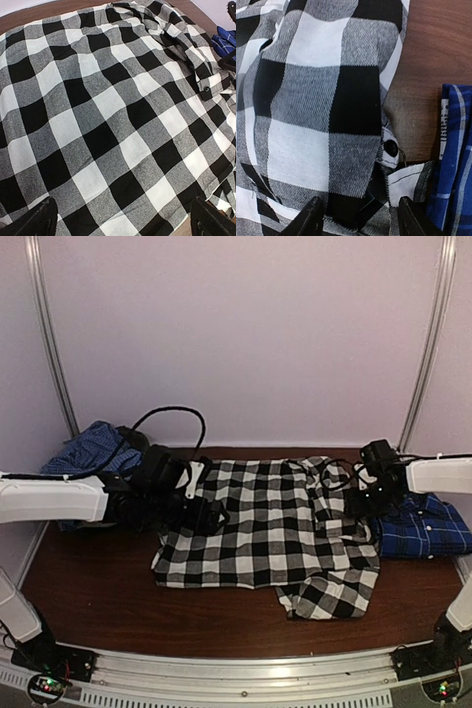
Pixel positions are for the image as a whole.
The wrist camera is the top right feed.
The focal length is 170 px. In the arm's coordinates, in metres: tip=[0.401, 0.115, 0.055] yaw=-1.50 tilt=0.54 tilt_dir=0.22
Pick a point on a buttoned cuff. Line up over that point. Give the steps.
Buttoned cuff: pixel (391, 147)
Spot straight below the gripper: (360, 206)
Gap right in the image ≈ 0.021 m
Gap up in the image ≈ 0.036 m
Image right, in the arm's axes = (cos(yaw), sin(yaw)) = (cos(-1.50), sin(-1.50)) = (0.071, -0.997)
Image up, in the arm's axes = (-sin(yaw), cos(yaw)) = (0.997, 0.071)
Move = gap right × image right + gap up × image up = 0.021 × (0.071, -0.997) + 0.036 × (0.997, 0.071) = (0.037, -0.018) m
Target = tip + move = (0.401, 0.115) + (0.037, -0.018) = (0.438, 0.097) m
Distance to move = √(0.037² + (-0.018)²) = 0.041 m
Lined up before the move (within 0.02 m)? 0.041 ≥ 0.02, so no
